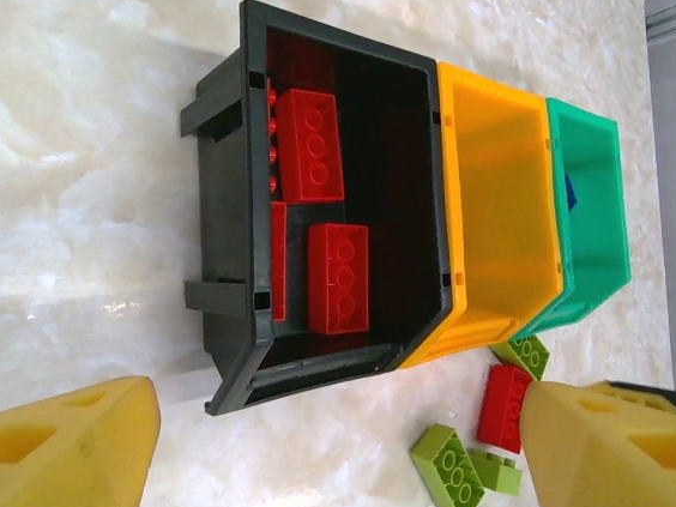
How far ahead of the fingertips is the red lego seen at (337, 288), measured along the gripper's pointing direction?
Something like 16.4cm.

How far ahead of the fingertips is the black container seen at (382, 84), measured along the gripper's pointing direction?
Something like 20.6cm.

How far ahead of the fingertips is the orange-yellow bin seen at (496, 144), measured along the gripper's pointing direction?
Something like 28.2cm.

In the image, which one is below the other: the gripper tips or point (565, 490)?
In the image, point (565, 490) is below the gripper tips.

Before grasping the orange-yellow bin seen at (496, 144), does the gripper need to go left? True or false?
False.

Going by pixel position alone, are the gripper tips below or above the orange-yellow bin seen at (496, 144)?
In the picture, the gripper tips are below the orange-yellow bin seen at (496, 144).

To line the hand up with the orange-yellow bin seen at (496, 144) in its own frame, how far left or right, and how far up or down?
The gripper should go 11.9cm right and 2.5cm down.

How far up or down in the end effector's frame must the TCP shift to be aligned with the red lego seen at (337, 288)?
It's 7.8cm down.

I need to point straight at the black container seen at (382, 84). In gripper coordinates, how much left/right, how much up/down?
Move the gripper 2.4cm right and 3.0cm up.

